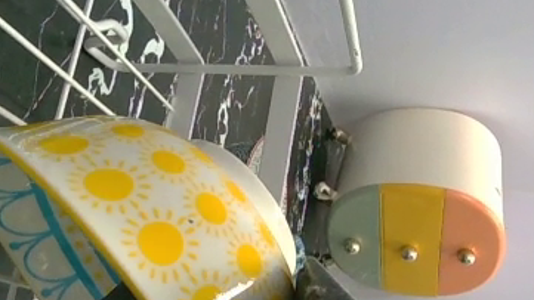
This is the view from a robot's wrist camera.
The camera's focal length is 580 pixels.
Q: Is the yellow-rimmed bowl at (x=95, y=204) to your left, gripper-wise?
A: Yes
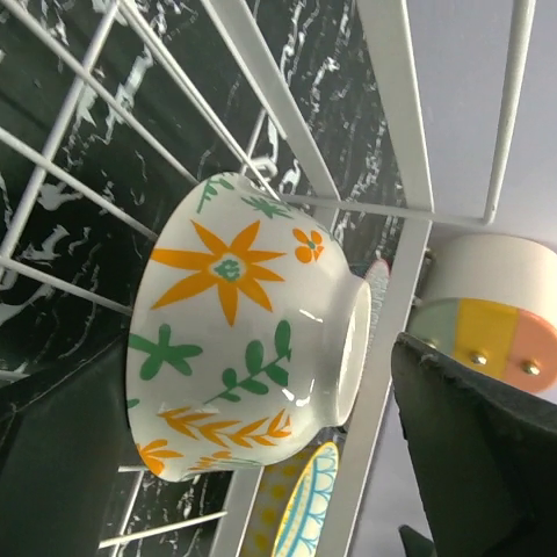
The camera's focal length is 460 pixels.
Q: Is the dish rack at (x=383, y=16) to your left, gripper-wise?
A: No
